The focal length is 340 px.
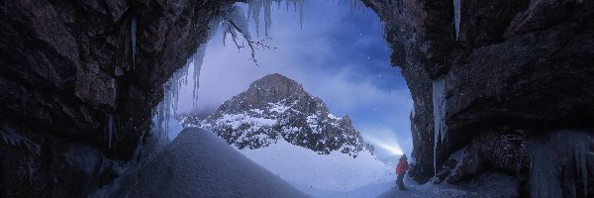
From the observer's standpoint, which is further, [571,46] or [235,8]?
[235,8]

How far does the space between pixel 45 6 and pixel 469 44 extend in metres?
8.75

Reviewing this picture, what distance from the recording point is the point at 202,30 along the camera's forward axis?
33.1ft

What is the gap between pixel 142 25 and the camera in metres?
7.37

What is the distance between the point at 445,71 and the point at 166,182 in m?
7.71

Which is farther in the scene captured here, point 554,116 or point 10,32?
point 554,116

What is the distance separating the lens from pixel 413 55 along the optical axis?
41.6 ft

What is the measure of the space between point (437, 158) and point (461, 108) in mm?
2744

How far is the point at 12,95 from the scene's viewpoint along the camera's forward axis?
18.1 feet

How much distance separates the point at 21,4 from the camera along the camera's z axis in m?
5.09

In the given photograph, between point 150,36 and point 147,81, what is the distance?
54.3 inches

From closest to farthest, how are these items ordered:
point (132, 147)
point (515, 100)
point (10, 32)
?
point (10, 32), point (515, 100), point (132, 147)

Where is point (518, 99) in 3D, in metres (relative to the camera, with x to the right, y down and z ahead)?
(4.60, 0.01, 7.11)

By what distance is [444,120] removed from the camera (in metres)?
9.15

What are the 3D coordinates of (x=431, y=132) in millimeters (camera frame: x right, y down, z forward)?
(4867, 1203, 12406)

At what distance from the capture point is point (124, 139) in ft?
28.2

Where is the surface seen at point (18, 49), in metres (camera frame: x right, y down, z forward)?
(-4.34, -0.78, 5.32)

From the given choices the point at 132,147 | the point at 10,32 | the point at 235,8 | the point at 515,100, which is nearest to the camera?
the point at 10,32

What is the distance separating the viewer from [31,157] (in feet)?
19.9

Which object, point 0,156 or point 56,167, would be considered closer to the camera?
point 0,156

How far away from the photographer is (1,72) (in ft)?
17.5

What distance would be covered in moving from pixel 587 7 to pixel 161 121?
10644mm

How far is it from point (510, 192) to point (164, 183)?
7.32 meters
